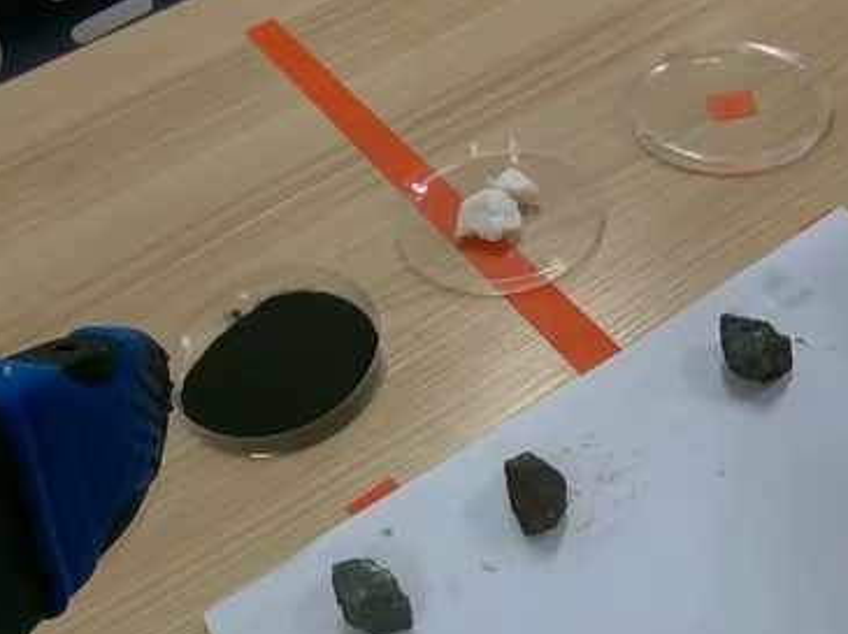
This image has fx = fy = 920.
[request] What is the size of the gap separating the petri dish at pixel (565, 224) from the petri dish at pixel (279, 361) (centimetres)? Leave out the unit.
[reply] 2.5
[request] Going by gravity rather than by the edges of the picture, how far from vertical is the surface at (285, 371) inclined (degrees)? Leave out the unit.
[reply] 87
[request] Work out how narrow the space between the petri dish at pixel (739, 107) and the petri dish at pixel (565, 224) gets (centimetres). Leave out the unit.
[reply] 3.6
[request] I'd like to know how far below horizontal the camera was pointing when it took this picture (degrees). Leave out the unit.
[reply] 49
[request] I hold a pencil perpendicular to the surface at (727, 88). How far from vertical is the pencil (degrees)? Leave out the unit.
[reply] 1
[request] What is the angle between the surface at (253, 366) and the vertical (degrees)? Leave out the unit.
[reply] 87
